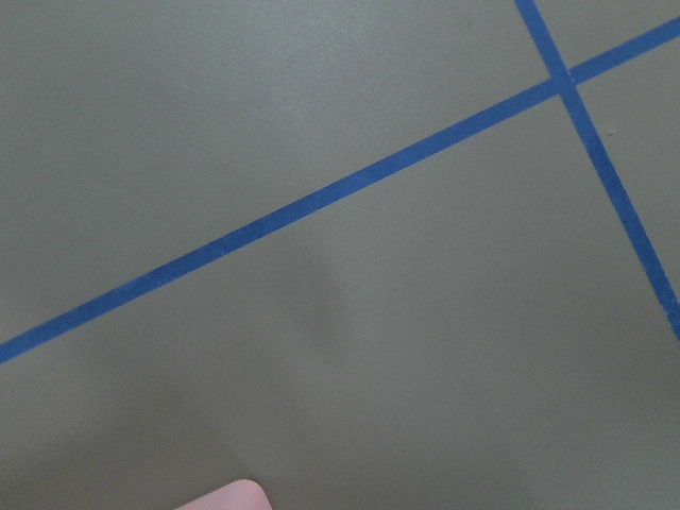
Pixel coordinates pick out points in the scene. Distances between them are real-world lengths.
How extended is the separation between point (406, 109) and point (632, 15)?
0.459 ft

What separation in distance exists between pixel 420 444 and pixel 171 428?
0.139 metres

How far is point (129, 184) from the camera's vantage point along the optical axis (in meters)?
0.276

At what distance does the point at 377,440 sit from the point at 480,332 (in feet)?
0.274

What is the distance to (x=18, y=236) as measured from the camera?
0.902ft

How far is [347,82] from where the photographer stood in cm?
27.7

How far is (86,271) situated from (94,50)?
0.125 meters

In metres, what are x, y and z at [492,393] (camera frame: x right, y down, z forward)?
(0.085, 0.079, 0.274)

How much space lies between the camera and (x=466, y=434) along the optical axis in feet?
0.898

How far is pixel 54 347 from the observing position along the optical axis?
0.900 feet

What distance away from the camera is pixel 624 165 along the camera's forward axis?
0.904 feet

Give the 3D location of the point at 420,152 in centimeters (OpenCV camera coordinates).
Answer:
(4.5, -5.7, 27.6)

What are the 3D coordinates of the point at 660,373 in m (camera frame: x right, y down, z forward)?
(0.180, 0.068, 0.274)

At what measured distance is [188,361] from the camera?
0.274 metres

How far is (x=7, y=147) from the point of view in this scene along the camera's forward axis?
27.6 cm

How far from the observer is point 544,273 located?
275 mm

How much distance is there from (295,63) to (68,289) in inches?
7.10
